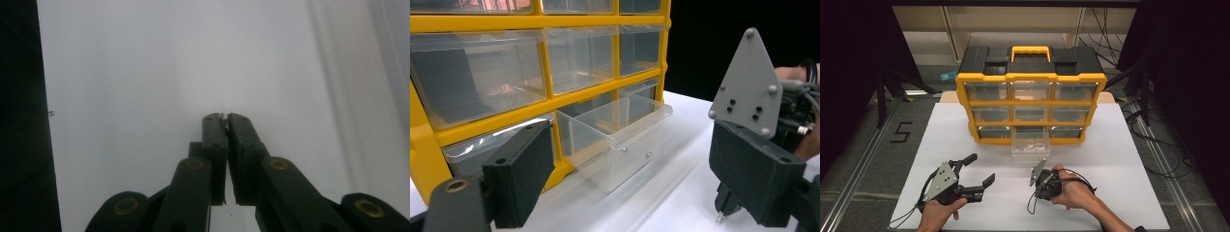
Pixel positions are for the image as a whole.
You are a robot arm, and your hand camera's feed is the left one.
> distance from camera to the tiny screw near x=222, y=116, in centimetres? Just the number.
9.4
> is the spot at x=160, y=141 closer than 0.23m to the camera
yep
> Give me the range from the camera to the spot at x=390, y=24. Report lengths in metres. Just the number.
0.095
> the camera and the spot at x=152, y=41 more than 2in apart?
yep
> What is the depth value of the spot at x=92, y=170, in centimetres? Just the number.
9.5
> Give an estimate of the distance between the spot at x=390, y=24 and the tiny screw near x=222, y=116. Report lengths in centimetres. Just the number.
8.7
